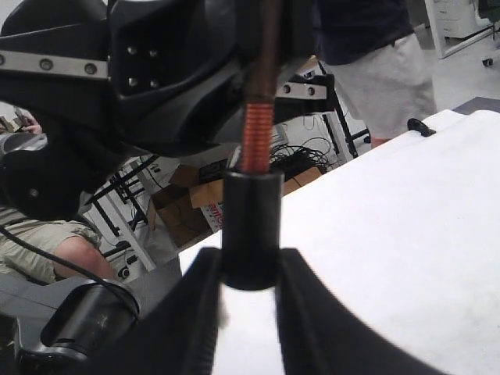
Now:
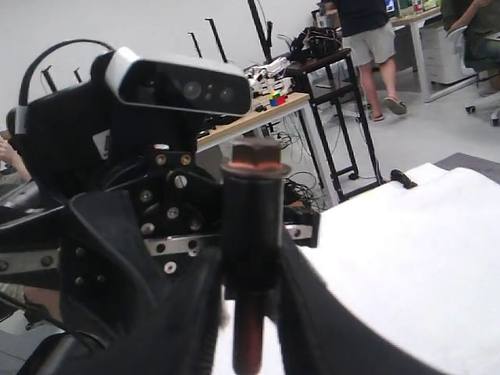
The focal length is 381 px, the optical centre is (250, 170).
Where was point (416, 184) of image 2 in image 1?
[434, 131]
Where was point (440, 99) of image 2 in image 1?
[455, 54]
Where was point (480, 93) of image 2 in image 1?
[496, 45]
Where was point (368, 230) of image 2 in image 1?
[386, 178]
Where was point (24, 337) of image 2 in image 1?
[55, 286]
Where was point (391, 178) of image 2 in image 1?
[408, 128]
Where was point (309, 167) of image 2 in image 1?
[323, 133]
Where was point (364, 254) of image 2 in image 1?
[383, 201]
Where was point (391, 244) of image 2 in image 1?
[411, 189]
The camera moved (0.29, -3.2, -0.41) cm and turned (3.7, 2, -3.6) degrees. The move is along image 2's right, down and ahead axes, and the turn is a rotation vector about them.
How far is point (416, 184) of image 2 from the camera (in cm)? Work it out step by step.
Match in image 1: (434, 131)
Lens distortion: small
Without the rotation = (434, 131) rotated by (-3.7, -2, 3.6) degrees = (419, 167)
Shift in y = 167 - 184 = -17 px
Pixels from centre = 167 - 170 = -3 px
Depth = (focal length * move down - pixels from centre * move ahead) / shift = (381 * (-3.2) - (-3) * (-0.41)) / (-17) = (-1219.2 - 1.23) / (-17) = -1220.43 / (-17) = 71.8 cm
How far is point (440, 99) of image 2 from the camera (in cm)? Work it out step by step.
Match in image 1: (455, 54)
Lens distortion: small
Without the rotation = (455, 54) rotated by (-3.7, -2, 3.6) degrees = (441, 94)
Shift in y = 94 - 99 = -5 px, too small to triangulate
Depth ≈ 328.0 cm
